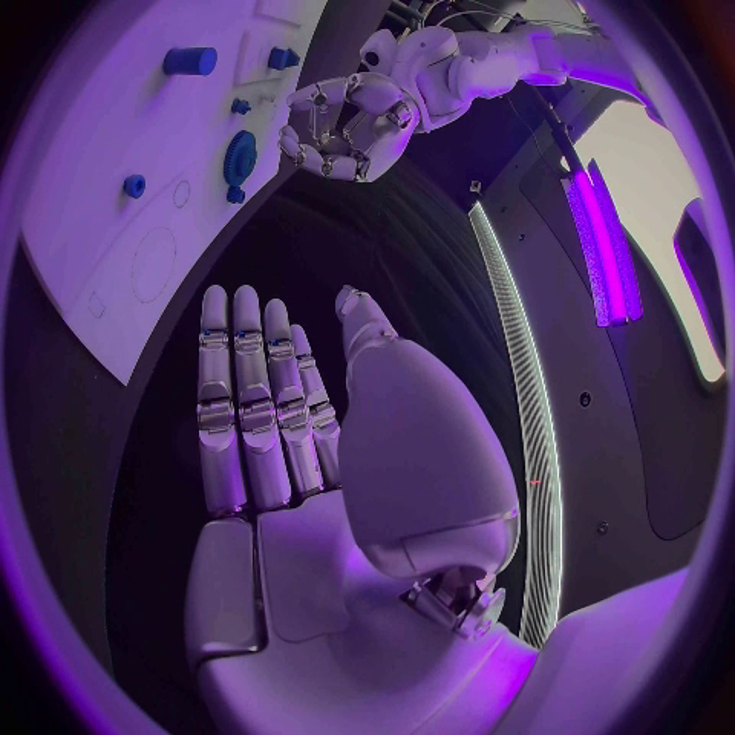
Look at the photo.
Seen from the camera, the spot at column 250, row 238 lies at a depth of 33.4 cm.
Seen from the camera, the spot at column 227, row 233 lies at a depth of 27.8 cm.
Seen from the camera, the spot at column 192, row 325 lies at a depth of 23.4 cm.
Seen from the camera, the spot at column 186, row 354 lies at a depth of 22.4 cm.
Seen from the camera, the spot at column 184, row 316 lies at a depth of 22.6 cm.
